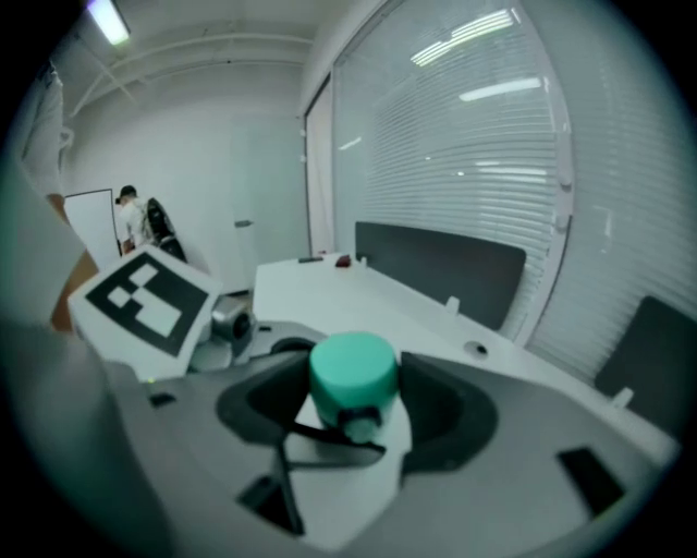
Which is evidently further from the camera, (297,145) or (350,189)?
(297,145)

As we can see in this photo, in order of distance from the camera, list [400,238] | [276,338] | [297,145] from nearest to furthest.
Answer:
[276,338] → [400,238] → [297,145]

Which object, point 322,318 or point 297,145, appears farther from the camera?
point 297,145

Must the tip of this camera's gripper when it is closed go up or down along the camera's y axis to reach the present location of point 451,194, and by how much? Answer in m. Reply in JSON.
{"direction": "up", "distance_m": 0.310}

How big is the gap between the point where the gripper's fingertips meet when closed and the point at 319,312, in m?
0.442

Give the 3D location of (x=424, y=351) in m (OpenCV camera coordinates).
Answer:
(0.177, 0.191, 0.359)

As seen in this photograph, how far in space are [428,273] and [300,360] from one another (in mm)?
572

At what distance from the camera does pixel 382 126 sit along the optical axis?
623mm

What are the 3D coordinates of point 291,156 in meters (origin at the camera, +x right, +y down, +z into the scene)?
(-0.765, -1.484, 1.747)

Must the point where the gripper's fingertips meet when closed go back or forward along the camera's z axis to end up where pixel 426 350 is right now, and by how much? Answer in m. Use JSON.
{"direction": "forward", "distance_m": 0.256}

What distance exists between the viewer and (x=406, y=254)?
637mm

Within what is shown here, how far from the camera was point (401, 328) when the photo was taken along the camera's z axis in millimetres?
445

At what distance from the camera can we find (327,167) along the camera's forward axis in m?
2.119

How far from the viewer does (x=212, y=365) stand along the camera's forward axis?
67mm

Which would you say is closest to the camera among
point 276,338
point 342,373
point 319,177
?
point 342,373

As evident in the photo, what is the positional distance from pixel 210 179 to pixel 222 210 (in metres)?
0.426

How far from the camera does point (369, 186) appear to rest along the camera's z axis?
0.815 metres

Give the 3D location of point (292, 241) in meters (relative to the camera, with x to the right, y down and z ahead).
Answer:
(-0.795, -0.430, 2.100)

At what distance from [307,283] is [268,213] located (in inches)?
63.46

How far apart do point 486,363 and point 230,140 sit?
2781mm

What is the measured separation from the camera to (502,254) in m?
0.327

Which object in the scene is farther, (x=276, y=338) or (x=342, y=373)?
(x=276, y=338)

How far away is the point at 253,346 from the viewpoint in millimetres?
109

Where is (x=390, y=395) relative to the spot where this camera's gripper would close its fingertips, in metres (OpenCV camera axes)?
(0.029, 0.016, -0.028)

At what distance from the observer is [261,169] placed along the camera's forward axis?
1655 millimetres

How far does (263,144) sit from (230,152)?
412 mm

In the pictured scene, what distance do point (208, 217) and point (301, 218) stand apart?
3.864 ft
